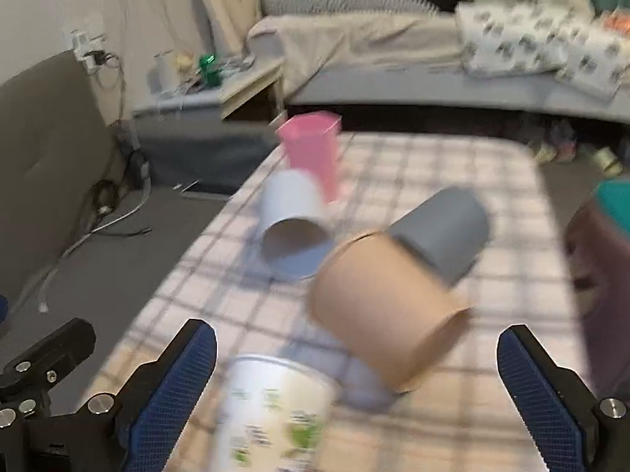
As the image shows it, is the white cup near <276, 403> left or right of the grey cup near <446, 231>?
(A) left
(B) right
(A)
Would a 160 millimeters gap between the fingers be too small for the brown paper cup near <387, 307>?
(A) No
(B) Yes
(A)
Determine whether the brown paper cup near <387, 307> is down or up from the pink cup near <308, 136> in the image.
(A) up
(B) down
(B)
Is the pink cup near <308, 136> to the left or right of the grey cup near <446, 231> in the image?
(A) right
(B) left
(B)
To reach the white cup near <276, 403>, which way would the brown paper cup near <387, 307> need to slide across the image, right or left?
(A) left
(B) right
(A)
